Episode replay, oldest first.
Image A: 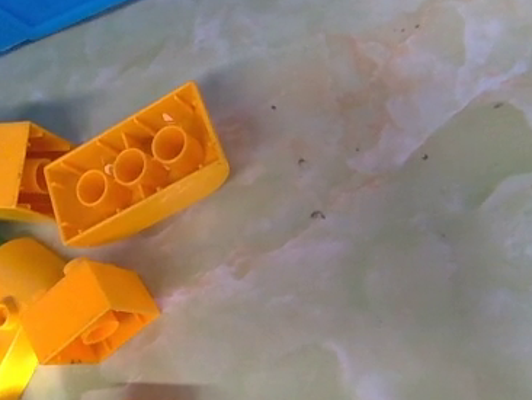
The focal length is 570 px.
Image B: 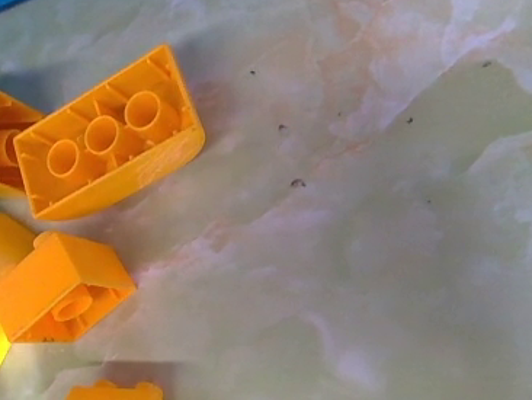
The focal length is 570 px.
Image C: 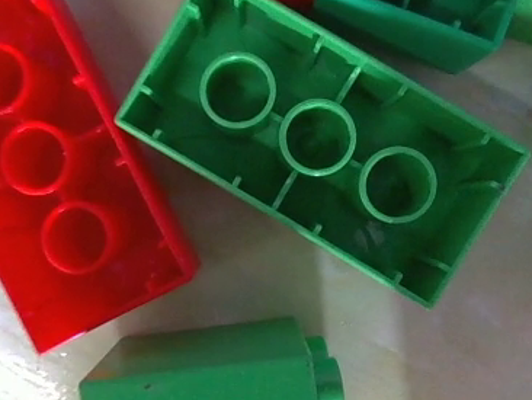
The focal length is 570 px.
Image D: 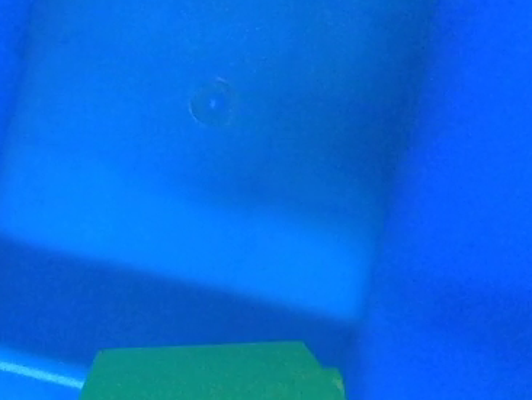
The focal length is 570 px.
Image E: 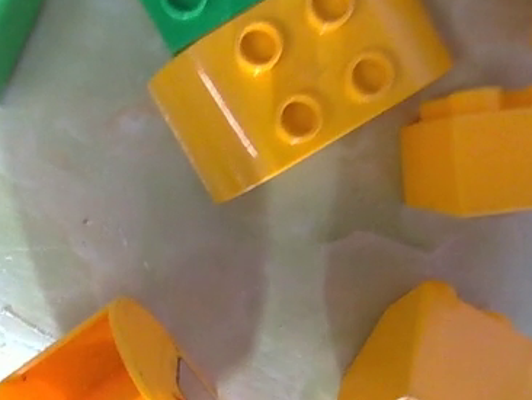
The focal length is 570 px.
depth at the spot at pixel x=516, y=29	0.140 m
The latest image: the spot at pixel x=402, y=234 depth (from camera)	0.142 m
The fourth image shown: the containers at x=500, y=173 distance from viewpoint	0.126 m
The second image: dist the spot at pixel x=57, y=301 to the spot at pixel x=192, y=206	0.053 m
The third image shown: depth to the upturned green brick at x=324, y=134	0.105 m
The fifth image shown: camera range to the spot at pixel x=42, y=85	0.131 m
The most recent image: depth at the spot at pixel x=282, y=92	0.117 m
